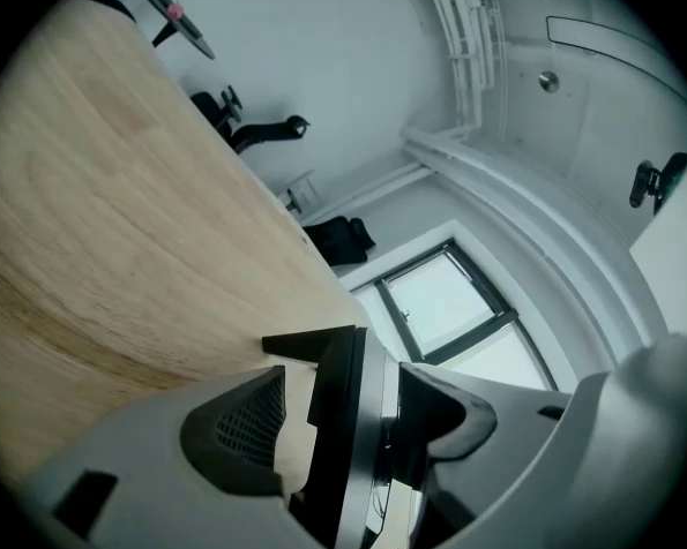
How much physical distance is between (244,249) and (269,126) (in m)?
1.69

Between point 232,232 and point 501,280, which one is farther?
point 501,280

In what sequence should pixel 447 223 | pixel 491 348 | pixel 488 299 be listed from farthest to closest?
pixel 447 223, pixel 488 299, pixel 491 348

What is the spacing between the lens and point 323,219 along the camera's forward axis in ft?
6.13

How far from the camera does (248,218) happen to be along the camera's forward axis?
0.783ft

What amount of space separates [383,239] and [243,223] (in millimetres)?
1587

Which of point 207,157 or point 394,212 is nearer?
point 207,157

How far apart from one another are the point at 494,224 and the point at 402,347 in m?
1.39

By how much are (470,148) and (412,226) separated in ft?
2.90

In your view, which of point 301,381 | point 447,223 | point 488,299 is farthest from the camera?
point 447,223

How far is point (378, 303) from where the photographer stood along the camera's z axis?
66.50 inches

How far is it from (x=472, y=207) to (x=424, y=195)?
541mm

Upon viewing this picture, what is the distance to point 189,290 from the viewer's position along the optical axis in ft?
0.35

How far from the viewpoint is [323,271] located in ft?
1.70

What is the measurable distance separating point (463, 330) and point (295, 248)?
151.8 centimetres

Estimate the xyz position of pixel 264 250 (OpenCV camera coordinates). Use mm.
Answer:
(-115, -35, 243)

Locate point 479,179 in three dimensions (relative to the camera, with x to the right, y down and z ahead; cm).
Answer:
(116.9, -82.4, 118.6)

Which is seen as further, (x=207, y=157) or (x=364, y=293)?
(x=364, y=293)

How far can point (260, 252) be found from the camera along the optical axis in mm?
229

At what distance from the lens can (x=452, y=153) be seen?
1257mm

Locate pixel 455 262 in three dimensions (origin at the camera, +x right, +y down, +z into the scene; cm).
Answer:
(109.6, -12.4, 155.5)

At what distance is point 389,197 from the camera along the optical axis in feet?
6.48

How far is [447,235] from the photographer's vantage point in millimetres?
1644
